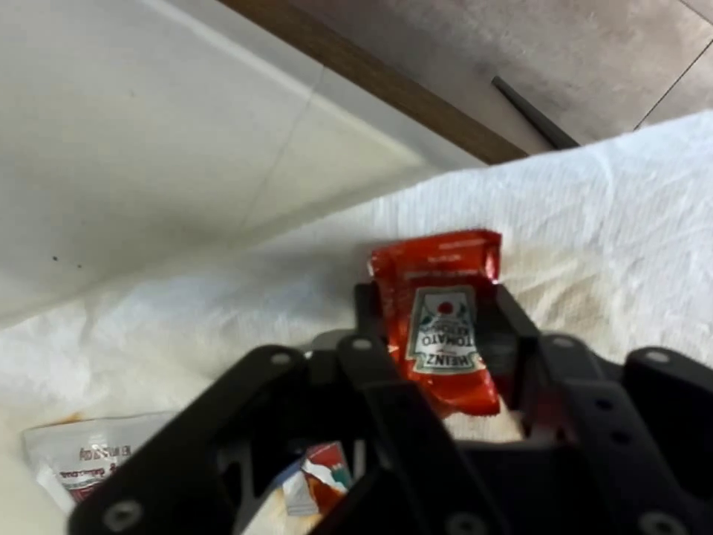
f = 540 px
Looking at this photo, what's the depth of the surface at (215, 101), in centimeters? About 14.8 cm
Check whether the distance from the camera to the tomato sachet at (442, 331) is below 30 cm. Yes
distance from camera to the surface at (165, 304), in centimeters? About 17.8 cm
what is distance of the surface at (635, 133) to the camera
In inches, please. About 5.8 in
